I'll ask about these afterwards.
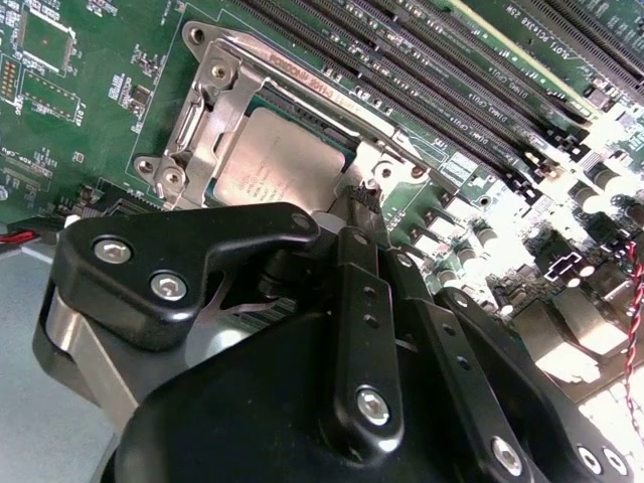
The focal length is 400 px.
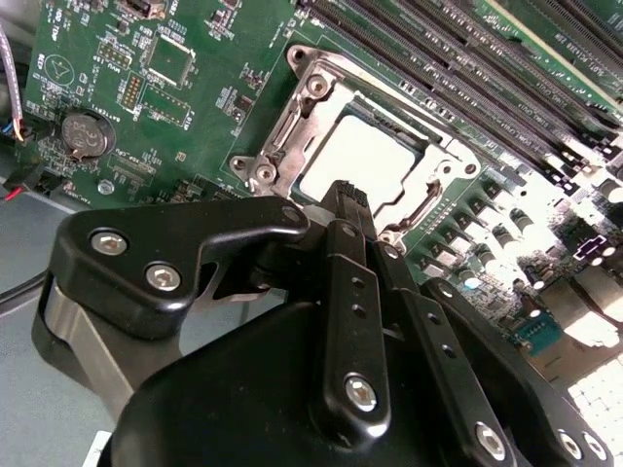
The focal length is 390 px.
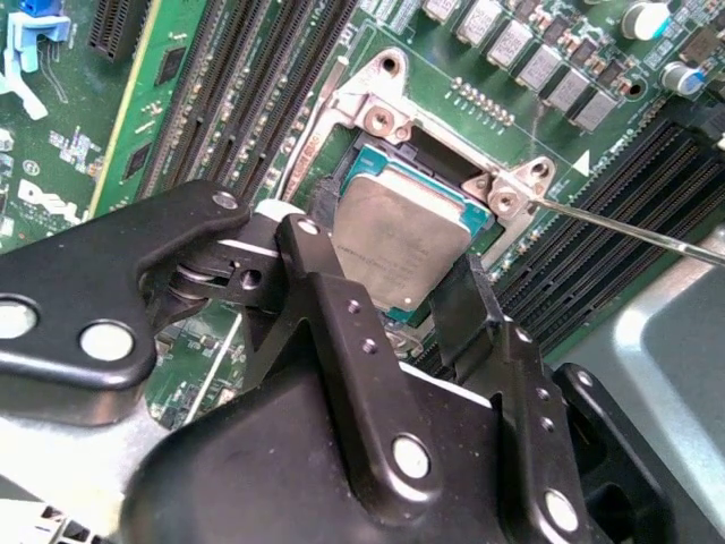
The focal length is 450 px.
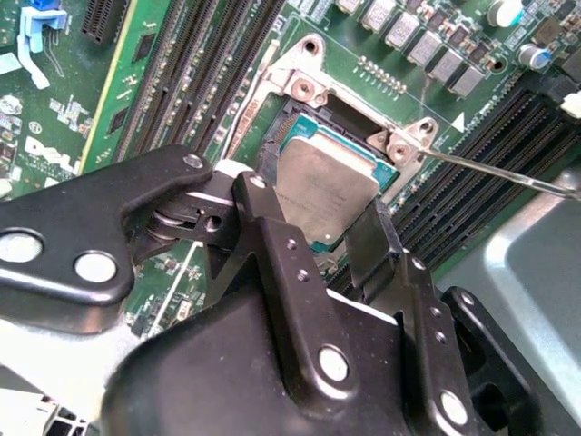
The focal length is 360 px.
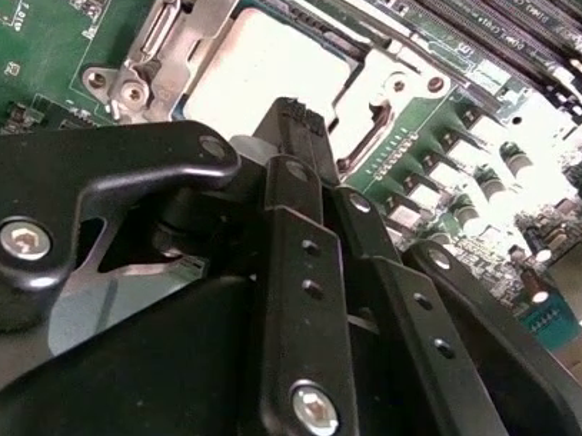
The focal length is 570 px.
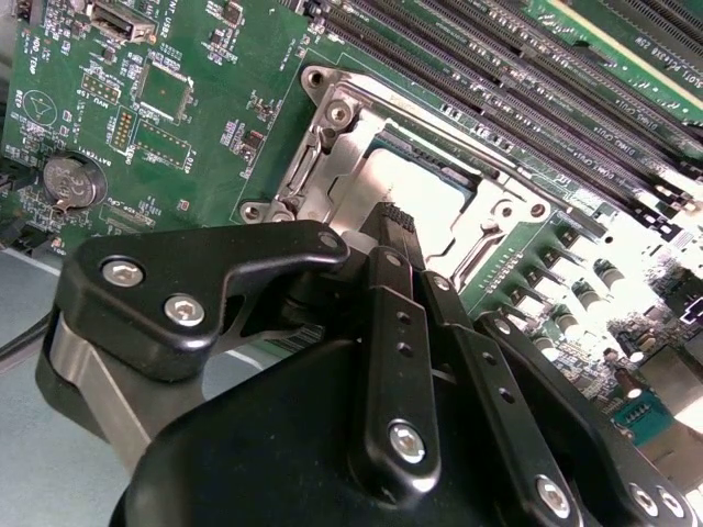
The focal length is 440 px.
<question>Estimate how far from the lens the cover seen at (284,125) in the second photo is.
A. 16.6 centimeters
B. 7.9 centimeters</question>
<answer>A.</answer>
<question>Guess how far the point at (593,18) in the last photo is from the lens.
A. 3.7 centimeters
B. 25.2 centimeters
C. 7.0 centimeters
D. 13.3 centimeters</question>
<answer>D.</answer>
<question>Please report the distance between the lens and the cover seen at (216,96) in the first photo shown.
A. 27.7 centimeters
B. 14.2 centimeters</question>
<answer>B.</answer>
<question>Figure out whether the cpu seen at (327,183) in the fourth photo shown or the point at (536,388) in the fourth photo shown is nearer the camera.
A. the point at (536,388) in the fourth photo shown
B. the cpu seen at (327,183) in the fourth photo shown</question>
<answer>A.</answer>
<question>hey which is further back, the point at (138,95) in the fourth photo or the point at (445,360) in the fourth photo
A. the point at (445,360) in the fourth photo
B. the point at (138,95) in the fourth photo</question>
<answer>B.</answer>
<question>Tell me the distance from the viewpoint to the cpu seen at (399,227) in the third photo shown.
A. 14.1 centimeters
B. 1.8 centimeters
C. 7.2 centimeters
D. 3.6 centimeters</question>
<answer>A.</answer>
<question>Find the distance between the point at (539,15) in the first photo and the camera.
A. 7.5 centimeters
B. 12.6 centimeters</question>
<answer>B.</answer>
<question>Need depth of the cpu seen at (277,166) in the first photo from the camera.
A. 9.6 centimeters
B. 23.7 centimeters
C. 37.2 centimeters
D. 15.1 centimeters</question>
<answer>D.</answer>
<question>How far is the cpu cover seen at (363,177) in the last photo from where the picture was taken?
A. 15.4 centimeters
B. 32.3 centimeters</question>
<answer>A.</answer>
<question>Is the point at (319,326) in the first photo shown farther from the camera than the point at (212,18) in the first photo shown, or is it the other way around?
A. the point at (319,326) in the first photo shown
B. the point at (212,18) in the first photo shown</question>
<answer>B.</answer>
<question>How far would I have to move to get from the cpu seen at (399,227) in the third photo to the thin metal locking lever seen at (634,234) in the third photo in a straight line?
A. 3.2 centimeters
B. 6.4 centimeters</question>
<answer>B.</answer>
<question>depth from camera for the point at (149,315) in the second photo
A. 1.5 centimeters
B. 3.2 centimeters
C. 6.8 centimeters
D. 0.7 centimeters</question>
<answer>C.</answer>
